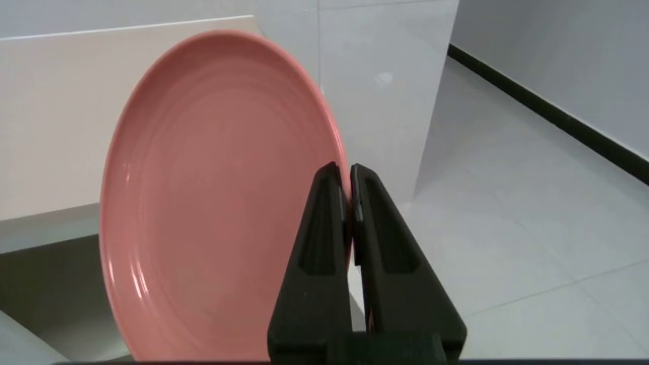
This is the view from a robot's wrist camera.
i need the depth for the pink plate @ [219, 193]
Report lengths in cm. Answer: 16.8 cm.
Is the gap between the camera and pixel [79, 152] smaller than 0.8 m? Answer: Yes.
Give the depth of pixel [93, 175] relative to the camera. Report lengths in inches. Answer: 13.8 in.
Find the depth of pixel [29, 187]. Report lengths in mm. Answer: 342 mm.
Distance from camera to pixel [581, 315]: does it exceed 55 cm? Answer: Yes.
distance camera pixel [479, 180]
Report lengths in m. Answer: 1.344 m.
